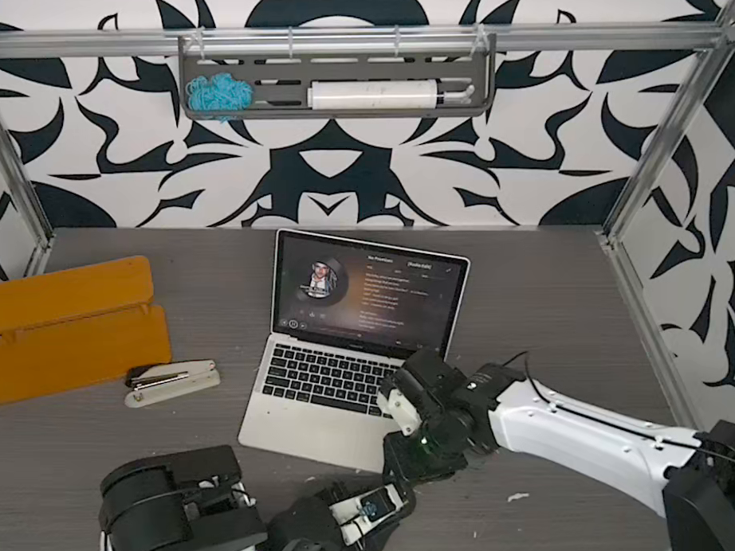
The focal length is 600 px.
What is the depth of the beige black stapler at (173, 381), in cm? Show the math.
Edges: (127, 387), (219, 375)
Real size ≈ 14.8 cm
Size in pixels = sqrt((219 - 127)^2 + (387 - 375)^2) = 93 px
Distance from the camera = focal length * real size / size in pixels = 600 * 14.8 / 93 = 95.5 cm
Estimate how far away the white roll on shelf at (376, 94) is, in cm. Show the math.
Edges: (308, 94), (445, 94)
Real size ≈ 20.5 cm
Size in pixels = 445 - 308 = 137 px
Distance from the camera = focal length * real size / size in pixels = 600 * 20.5 / 137 = 89.8 cm
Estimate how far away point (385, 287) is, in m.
0.962
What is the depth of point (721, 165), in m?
0.960
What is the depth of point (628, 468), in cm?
49.3
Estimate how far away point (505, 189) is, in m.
1.191
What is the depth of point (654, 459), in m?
0.482
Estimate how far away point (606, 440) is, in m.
0.518
